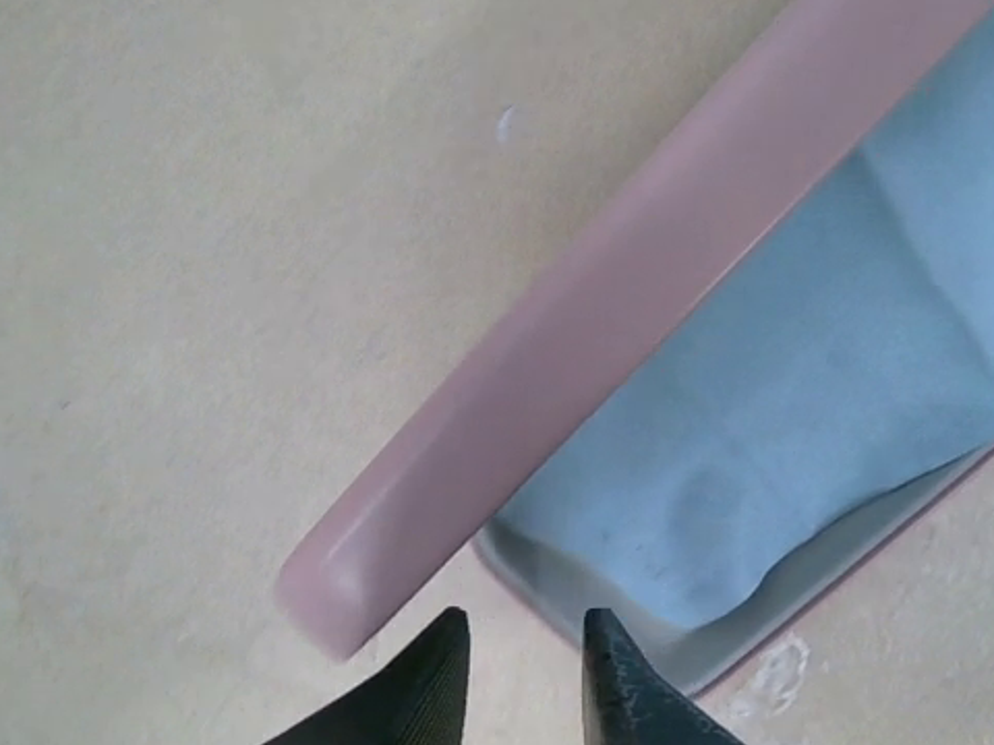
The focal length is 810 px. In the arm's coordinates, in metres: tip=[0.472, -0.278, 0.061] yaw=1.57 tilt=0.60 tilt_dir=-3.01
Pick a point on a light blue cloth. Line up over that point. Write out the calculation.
Light blue cloth: at (982, 247)
Where the gripper would land: (543, 578)
Offset right in the picture ≈ 0.087 m
Offset up in the picture ≈ 0.070 m
Picture right, in the arm's axes = (cos(yaw), sin(yaw)) = (cos(1.57), sin(1.57)) = (0.001, 1.000)
Picture up, in the arm's axes = (-sin(yaw), cos(yaw)) = (-1.000, 0.001)
Move = offset right × picture right + offset up × picture up = 0.087 × (0.001, 1.000) + 0.070 × (-1.000, 0.001) = (-0.070, 0.087) m
Target = tip + move = (0.472, -0.278) + (-0.070, 0.087) = (0.402, -0.191) m
Distance to move = √((-0.070)² + 0.087²) = 0.112 m
Lined up to begin with (within 0.02 m)? 0.112 ≥ 0.02, so no
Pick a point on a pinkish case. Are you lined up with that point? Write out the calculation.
Pinkish case: at (798, 102)
Where the gripper would land: (543, 578)
Offset right in the picture ≈ 0.035 m
Offset up in the picture ≈ 0.078 m
Picture right, in the arm's axes = (cos(yaw), sin(yaw)) = (cos(1.57), sin(1.57)) = (0.001, 1.000)
Picture up, in the arm's axes = (-sin(yaw), cos(yaw)) = (-1.000, 0.001)
Move = offset right × picture right + offset up × picture up = 0.035 × (0.001, 1.000) + 0.078 × (-1.000, 0.001) = (-0.078, 0.035) m
Target = tip + move = (0.472, -0.278) + (-0.078, 0.035) = (0.394, -0.243) m
Distance to move = √((-0.078)² + 0.035²) = 0.085 m
Lined up (within 0.02 m)? 0.085 ≥ 0.02, so no
